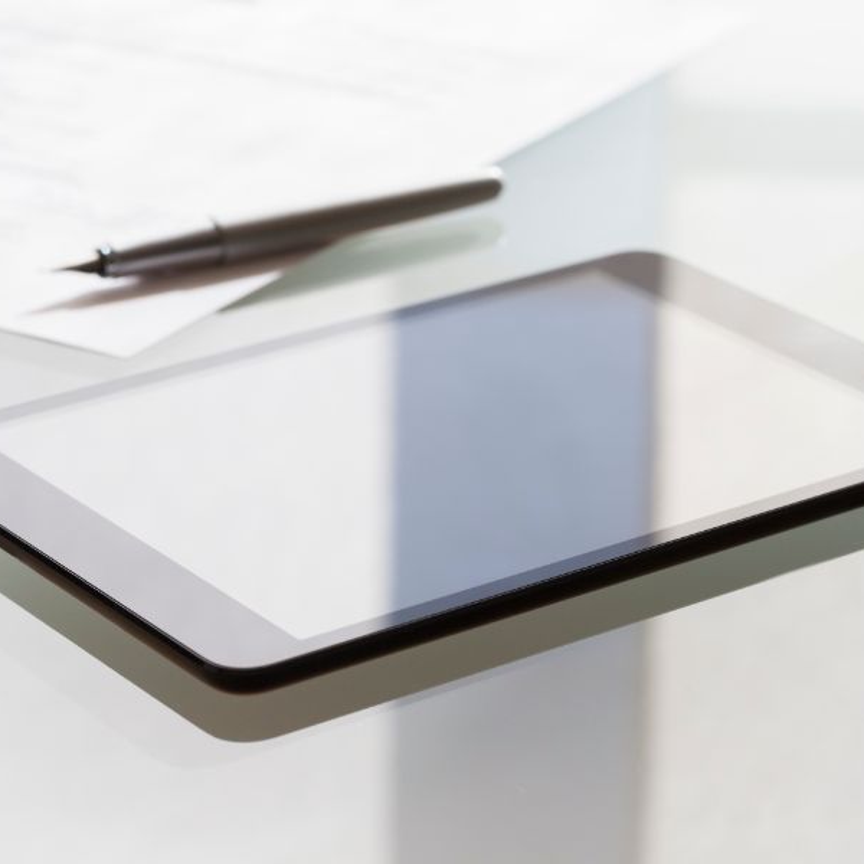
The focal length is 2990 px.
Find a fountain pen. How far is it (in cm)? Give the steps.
Position in the image: (290, 226)
Opposite edges: (61, 268), (504, 182)
Span in pixels = √((504 - 61)² + (268 - 182)²) = 451 px
True span ≈ 11.3 cm
Distance = focal length × true span / span in pixels = 2990 × 11.3 / 451 = 74.9 cm
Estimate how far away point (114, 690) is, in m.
0.555
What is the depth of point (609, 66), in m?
0.895
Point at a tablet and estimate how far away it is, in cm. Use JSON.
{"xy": [448, 460], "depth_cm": 60.6}
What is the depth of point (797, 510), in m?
0.594
